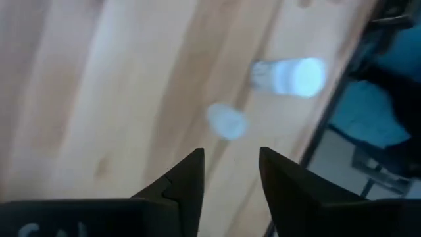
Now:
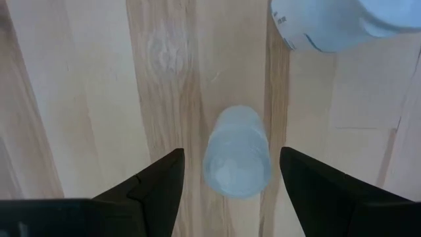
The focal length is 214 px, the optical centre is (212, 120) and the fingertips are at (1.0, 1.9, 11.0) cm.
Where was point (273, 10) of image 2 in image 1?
[257, 67]
